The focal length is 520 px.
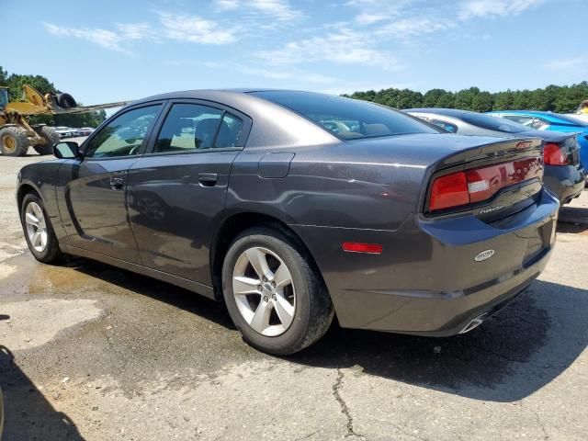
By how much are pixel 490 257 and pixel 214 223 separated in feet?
5.04

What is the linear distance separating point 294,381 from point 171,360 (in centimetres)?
75

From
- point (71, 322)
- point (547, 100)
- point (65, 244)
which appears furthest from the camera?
point (547, 100)

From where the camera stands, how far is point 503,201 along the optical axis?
2.63 m

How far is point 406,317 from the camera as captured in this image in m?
2.47

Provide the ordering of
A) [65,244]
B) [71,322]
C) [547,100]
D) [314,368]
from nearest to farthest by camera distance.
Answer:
[314,368] < [71,322] < [65,244] < [547,100]

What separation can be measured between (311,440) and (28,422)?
4.32 feet

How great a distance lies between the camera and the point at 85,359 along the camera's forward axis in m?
2.99

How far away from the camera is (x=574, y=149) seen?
580cm

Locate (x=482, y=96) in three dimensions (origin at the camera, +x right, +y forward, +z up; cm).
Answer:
(2839, 7762, 1872)

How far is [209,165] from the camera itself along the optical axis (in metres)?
3.11

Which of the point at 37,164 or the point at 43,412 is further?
the point at 37,164

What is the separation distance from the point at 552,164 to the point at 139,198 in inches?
170

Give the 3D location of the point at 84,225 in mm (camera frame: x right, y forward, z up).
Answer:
(-1702, 4184, -41)

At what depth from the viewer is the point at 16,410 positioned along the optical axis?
248cm

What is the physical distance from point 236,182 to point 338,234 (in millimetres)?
739

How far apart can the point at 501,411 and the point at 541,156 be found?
155cm

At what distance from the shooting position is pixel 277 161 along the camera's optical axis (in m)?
2.79

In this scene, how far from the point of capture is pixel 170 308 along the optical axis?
12.5 feet

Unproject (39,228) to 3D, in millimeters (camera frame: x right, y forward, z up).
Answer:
(-2424, 4926, -75)

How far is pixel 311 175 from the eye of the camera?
2.61 m

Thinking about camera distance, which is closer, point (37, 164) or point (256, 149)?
point (256, 149)

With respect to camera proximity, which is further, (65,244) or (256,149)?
(65,244)
